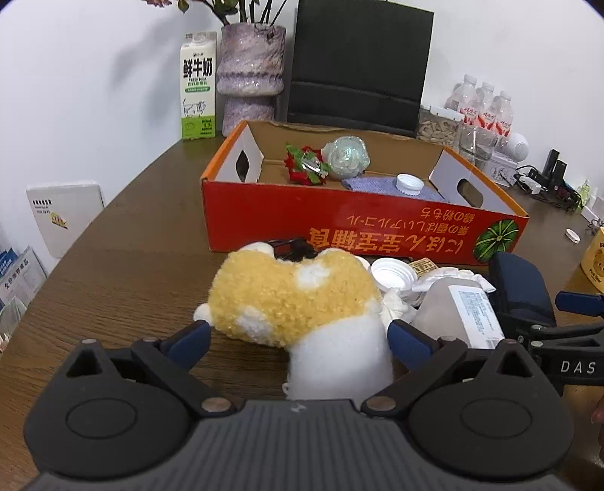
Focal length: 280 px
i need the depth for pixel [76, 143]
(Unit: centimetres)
about 60.6cm

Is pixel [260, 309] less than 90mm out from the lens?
no

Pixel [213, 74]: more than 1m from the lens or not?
no

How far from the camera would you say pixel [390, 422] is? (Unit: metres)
about 0.052m

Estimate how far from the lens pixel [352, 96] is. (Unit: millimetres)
about 472mm

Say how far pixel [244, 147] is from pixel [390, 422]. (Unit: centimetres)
about 34.5cm

